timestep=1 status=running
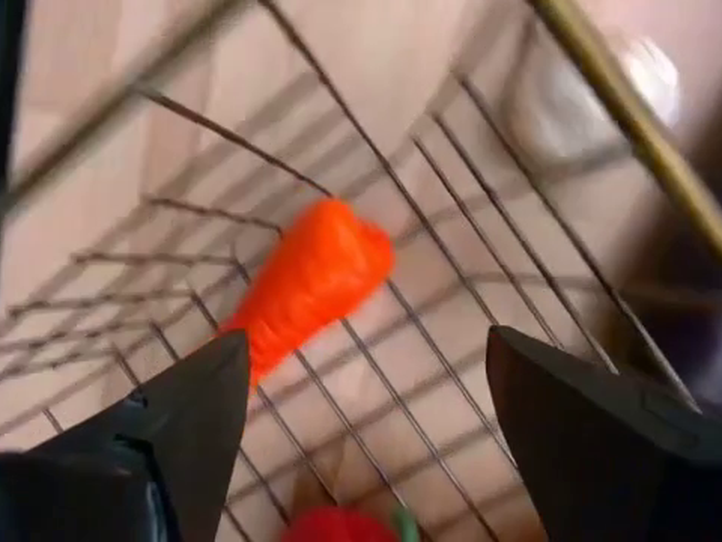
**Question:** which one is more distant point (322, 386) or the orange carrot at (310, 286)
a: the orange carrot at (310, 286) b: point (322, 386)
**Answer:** b

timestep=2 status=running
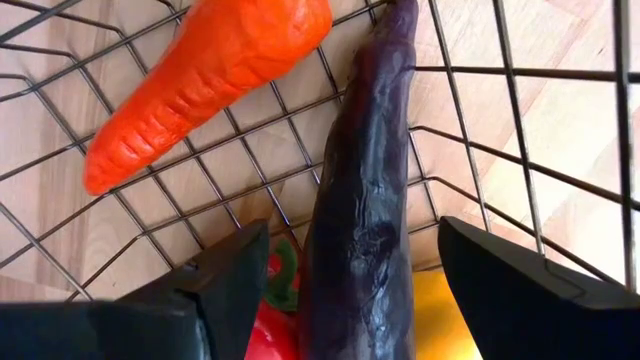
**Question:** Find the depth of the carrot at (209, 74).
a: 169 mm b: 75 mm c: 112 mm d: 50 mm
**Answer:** c

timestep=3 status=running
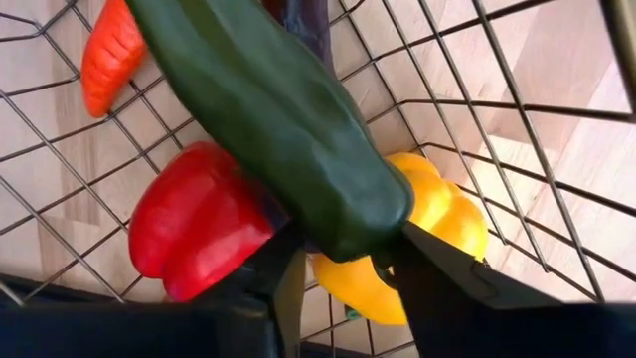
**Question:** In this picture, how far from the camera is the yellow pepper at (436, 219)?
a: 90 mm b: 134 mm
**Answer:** b

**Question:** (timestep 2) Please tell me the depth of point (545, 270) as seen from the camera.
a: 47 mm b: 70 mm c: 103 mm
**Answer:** b

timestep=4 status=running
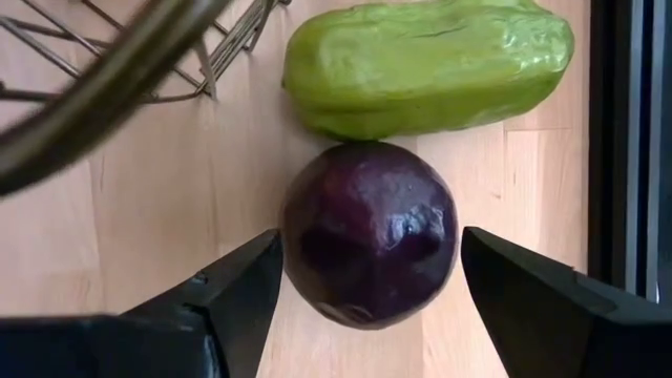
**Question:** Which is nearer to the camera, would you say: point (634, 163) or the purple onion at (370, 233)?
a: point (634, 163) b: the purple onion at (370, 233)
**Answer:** b

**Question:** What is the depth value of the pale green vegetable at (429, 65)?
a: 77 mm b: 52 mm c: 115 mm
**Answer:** c

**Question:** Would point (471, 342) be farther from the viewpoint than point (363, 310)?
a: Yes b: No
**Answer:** a

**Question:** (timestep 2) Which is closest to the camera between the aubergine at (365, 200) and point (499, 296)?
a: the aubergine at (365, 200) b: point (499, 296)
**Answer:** b

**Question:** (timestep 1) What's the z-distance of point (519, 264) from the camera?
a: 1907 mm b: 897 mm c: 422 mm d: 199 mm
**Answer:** d

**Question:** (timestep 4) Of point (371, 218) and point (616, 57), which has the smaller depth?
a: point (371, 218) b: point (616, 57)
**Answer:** a

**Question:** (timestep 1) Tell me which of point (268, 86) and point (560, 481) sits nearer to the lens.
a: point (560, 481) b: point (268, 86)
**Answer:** a

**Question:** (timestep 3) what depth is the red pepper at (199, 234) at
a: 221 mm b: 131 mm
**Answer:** b

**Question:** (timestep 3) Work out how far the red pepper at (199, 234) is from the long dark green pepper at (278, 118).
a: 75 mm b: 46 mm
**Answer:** a

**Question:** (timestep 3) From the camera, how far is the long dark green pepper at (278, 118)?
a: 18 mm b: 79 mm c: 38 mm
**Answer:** b

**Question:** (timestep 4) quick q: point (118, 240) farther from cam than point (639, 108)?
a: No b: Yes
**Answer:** a

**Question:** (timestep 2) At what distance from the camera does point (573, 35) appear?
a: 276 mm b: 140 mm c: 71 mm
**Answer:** b

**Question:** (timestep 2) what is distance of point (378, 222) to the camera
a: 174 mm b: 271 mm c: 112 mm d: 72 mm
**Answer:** c

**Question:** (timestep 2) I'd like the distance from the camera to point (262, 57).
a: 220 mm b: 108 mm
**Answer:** b

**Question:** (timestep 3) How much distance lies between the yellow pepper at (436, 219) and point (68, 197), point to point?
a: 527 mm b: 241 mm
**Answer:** b

